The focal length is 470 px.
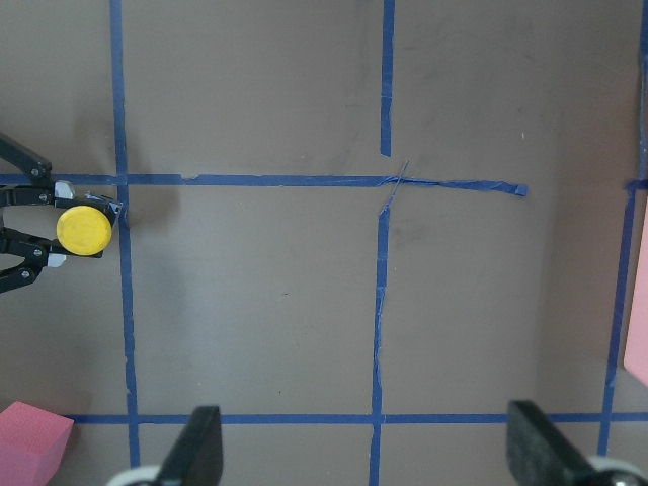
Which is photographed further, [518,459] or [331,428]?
[331,428]

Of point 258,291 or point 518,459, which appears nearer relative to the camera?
point 518,459

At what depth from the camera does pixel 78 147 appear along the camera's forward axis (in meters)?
0.425

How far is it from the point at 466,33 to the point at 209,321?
0.356 m

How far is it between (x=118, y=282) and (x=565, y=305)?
17.04 inches

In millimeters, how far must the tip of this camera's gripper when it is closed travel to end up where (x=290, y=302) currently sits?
296

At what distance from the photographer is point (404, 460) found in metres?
0.482

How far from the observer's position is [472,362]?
468mm

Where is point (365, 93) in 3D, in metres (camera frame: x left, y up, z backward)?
(-0.036, 0.137, -0.425)

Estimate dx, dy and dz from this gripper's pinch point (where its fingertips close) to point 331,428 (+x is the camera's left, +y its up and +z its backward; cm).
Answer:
(0.6, -12.8, -31.4)

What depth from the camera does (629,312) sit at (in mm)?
464

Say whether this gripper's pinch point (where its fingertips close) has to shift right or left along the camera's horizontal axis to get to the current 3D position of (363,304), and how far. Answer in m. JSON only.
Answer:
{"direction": "right", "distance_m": 0.025}

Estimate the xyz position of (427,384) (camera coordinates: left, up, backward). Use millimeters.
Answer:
(-103, -140, -470)

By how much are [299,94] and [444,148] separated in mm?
142

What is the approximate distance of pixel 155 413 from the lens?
0.467 m

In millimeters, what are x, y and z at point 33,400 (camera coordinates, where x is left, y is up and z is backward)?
(287, -154, -461)

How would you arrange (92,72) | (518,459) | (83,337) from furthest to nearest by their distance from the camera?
1. (83,337)
2. (92,72)
3. (518,459)

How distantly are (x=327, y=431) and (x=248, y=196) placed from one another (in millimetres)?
248

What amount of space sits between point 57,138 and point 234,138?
0.523 ft

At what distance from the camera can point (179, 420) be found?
1.540ft

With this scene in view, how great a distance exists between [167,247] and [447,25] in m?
0.325

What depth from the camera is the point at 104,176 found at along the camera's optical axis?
43.0cm

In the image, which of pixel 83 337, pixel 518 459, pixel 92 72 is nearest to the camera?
pixel 518 459

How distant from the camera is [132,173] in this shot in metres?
0.430

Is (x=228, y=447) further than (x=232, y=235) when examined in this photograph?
Yes

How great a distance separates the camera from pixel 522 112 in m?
0.432

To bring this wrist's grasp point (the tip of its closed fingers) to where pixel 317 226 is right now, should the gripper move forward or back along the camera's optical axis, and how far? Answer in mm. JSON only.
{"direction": "forward", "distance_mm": 282}
